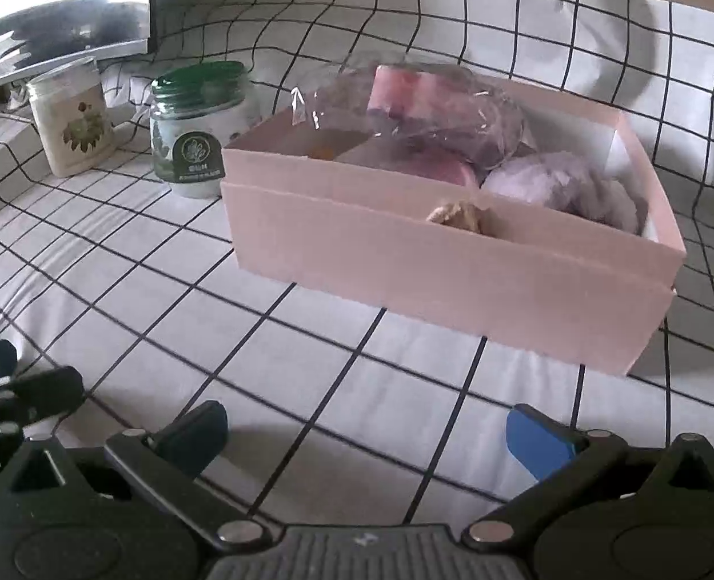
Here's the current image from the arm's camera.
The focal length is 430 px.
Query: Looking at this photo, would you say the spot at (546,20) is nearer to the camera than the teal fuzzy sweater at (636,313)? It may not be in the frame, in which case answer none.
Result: none
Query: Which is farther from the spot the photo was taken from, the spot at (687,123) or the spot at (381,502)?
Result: spot at (687,123)
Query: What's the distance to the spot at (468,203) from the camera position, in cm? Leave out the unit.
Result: 14.7
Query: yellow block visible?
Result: No
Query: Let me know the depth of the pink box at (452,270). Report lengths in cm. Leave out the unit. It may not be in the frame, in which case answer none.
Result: 16.6
